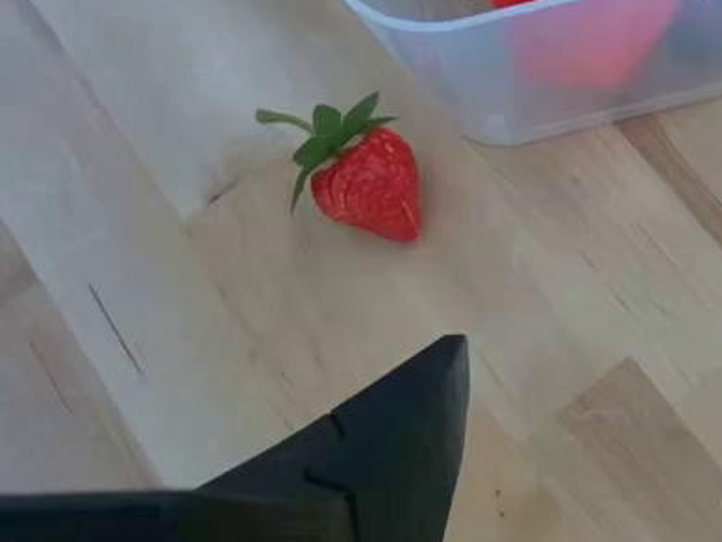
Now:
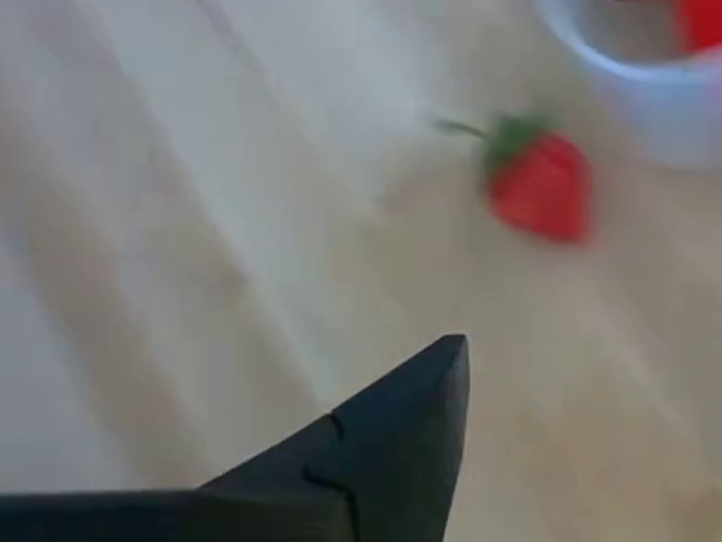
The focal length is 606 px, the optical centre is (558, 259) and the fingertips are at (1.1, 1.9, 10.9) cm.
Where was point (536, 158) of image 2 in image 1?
[362, 152]
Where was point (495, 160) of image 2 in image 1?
[324, 154]
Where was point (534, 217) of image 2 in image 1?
[366, 214]
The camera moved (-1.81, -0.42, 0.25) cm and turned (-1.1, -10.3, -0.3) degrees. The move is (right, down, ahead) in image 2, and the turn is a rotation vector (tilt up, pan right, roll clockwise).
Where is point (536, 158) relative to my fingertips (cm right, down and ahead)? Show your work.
Match in image 1: (362, 152)
Lens distortion: small
Corrected for the turn = (362, 152) rotated by (1.1, 10.3, 0.3) degrees = (477, 144)
Disparity in x = 477 - 536 = -59 px
Pixels from centre = 477 - 558 = -81 px
Depth = (focal length * move right - pixels from centre * move ahead) / disparity = (606 * (-1.81) - (-81) * 0.25) / (-59) = (-1096.86 - (-20.25)) / (-59) = -1076.61 / (-59) = 18.2 cm
Right of the camera = (x - centre x) * depth / focal length = (536 - 558) * 18.2 / 606 = -0.7 cm
Down from the camera = (y - centre y) * depth / focal length = (158 - 259) * 18.2 / 606 = -3.0 cm
From the fingertips = (right, down, depth) - fingertips = (-0.7, -3.0, 18.2) - (1.1, 1.9, 10.9) = (-1.8, -4.9, 7.3) cm
Would closing now pinch that exact spot? no
